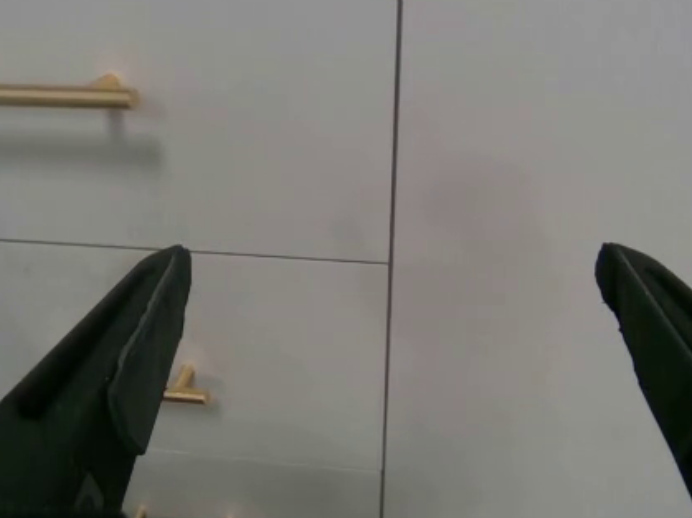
dist the surface at (481,141) to the surface at (265,25)? Measure in centimetres.
Answer:
12.2
Checking: how far is the surface at (491,226) from my camera right now? Measure in centimetres.
Answer:
31.6
For this photo, is the surface at (251,487) or the surface at (499,121) closer to the camera?
Answer:
surface at (499,121)
i need the depth for the surface at (408,108)
Measure in centimetres.
Answer:
27.7
Estimate the true distance between the surface at (499,121) and the surface at (408,108). Measure in centimetres.
Answer:
4.7
Work out whether the surface at (441,395) or the surface at (265,25) is the more distant one.
Answer:
surface at (441,395)
